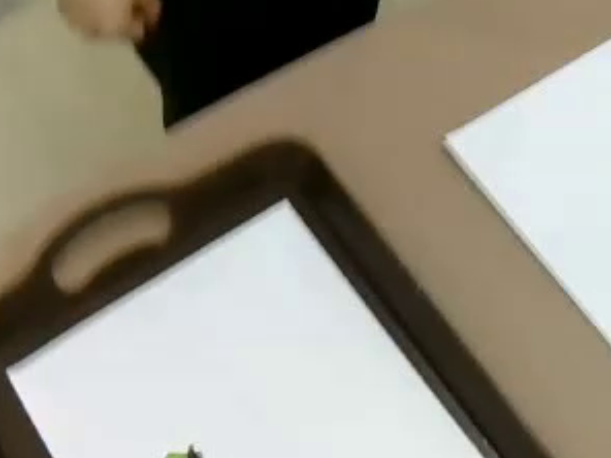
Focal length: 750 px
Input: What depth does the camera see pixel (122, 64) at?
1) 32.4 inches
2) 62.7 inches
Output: 2
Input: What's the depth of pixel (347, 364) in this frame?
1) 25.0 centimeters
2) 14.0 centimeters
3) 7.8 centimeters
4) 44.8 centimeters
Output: 4
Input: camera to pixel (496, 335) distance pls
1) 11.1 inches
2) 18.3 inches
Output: 2
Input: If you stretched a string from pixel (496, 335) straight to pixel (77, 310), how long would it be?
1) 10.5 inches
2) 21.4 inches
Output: 1
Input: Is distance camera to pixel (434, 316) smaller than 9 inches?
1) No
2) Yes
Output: 1
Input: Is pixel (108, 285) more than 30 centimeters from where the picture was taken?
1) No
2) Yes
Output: 2
